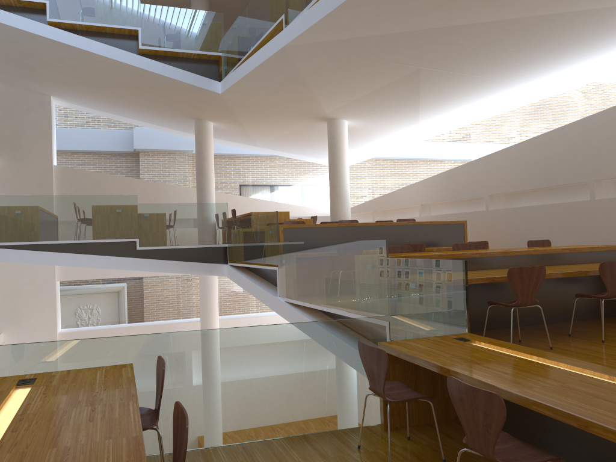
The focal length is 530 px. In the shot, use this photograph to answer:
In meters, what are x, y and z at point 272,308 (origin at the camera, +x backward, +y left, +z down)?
(-7.72, 0.51, 1.12)

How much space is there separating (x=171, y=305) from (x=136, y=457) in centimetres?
1269

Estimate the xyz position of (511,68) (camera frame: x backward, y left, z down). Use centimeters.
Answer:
(-758, -289, -230)

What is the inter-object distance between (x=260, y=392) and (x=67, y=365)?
1.23 m

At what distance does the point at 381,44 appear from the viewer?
686 cm

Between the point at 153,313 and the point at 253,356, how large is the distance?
1110cm

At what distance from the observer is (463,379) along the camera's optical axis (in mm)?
2815

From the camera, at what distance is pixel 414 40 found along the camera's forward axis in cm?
669

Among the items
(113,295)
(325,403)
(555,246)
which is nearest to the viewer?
(325,403)

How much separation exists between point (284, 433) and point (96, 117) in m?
12.1

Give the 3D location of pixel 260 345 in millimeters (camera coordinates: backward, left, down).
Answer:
(-3592, 322, 772)

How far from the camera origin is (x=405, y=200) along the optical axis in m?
12.0

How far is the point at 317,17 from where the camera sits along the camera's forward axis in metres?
6.12

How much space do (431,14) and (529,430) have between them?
174 inches

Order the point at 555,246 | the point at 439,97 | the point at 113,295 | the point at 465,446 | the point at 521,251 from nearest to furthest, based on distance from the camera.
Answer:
the point at 465,446 < the point at 521,251 < the point at 555,246 < the point at 439,97 < the point at 113,295

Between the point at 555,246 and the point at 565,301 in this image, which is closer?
the point at 565,301

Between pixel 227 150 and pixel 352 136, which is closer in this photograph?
pixel 352 136

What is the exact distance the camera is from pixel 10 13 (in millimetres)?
8832

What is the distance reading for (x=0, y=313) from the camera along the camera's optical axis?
1246cm

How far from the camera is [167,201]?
13926 mm

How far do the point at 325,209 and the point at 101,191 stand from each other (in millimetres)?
6146

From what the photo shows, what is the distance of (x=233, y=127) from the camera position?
12805mm

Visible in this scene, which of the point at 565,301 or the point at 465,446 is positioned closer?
the point at 465,446
